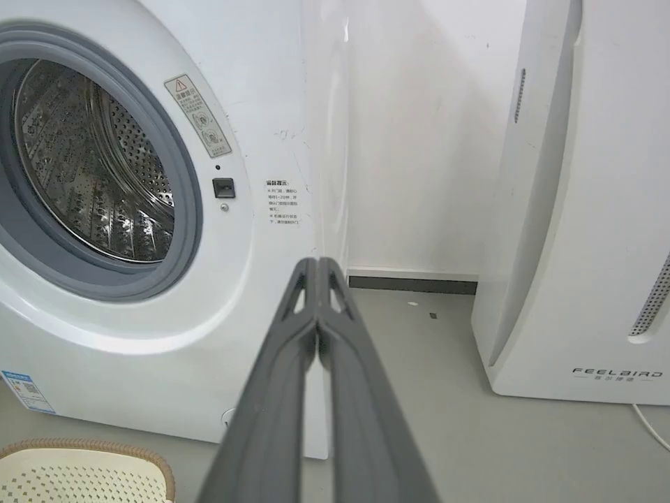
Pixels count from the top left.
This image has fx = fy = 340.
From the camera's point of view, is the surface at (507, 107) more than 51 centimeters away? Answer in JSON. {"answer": true}
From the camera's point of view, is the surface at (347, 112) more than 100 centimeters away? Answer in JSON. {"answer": false}
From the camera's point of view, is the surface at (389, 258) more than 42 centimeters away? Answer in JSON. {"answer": true}
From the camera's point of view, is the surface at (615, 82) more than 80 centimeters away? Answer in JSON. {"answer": false}
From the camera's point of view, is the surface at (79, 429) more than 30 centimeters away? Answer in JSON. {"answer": true}
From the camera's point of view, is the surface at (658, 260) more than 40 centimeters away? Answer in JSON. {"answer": true}
